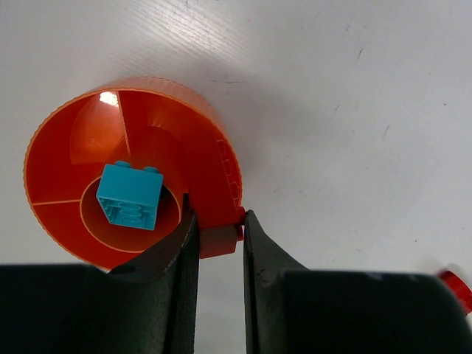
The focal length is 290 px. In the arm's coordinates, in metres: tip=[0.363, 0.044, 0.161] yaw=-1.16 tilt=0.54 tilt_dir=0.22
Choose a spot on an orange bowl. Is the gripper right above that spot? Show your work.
Orange bowl: pixel (214, 147)
Spot straight below the gripper: (223, 213)
Gap right in the image ≈ -0.003 m
Gap up in the image ≈ 0.029 m
Image right, in the arm's axes = (cos(yaw), sin(yaw)) = (cos(-1.16), sin(-1.16)) = (0.399, -0.917)
Image up, in the arm's axes = (-sin(yaw), cos(yaw)) = (0.917, 0.399)
Move = gap right × image right + gap up × image up = -0.003 × (0.399, -0.917) + 0.029 × (0.917, 0.399) = (0.025, 0.014) m
New position = tip + move = (0.363, 0.044) + (0.025, 0.014) = (0.388, 0.058) m
Length of the move = √(0.025² + 0.014²) = 0.029 m
Lined up (within 0.02 m)? 0.029 ≥ 0.02, so no
